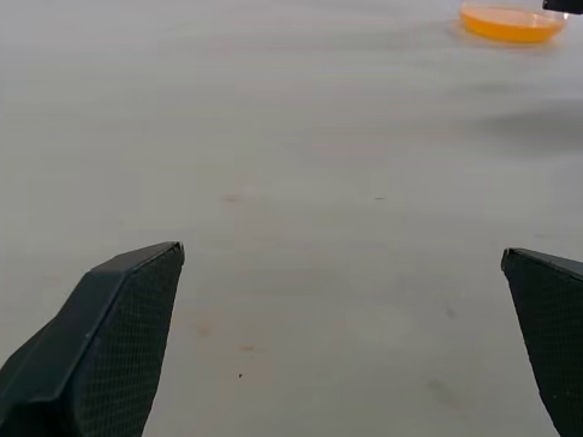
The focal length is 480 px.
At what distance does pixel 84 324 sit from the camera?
65 millimetres

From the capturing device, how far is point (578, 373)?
0.234ft

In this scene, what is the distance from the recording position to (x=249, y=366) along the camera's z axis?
0.402 feet

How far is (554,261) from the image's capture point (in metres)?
0.085

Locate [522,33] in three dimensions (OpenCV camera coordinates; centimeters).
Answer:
(20.7, -16.7, 41.8)

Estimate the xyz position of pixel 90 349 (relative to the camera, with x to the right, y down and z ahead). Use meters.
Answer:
(-0.026, 0.017, 0.062)

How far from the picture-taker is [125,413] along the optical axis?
0.228ft

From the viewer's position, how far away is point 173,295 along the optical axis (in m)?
0.094

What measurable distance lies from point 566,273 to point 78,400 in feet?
0.250

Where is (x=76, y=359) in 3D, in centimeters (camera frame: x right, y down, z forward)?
(-2.7, 1.8, 6.1)

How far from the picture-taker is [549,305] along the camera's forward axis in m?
0.082

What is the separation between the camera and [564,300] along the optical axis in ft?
0.252

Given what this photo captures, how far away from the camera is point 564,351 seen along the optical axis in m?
0.076
